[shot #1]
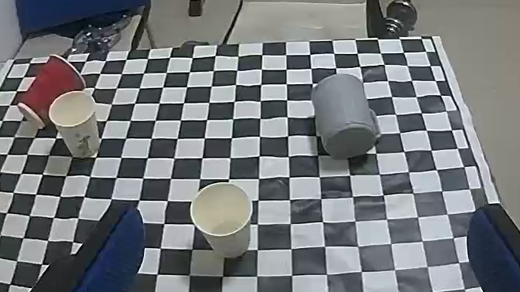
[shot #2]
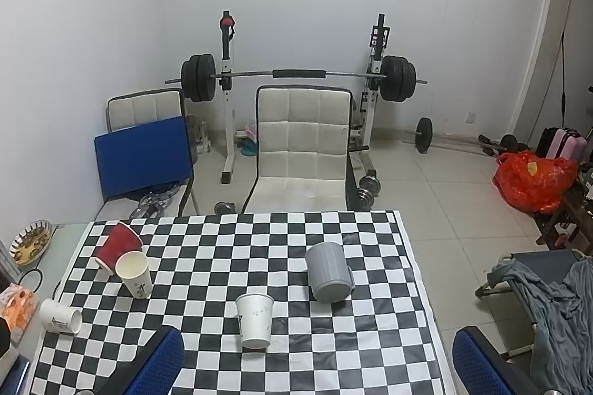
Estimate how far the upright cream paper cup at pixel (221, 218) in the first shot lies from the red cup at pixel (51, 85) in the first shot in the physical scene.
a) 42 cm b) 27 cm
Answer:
a
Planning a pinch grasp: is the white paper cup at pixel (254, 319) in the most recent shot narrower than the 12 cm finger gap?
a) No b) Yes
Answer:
b
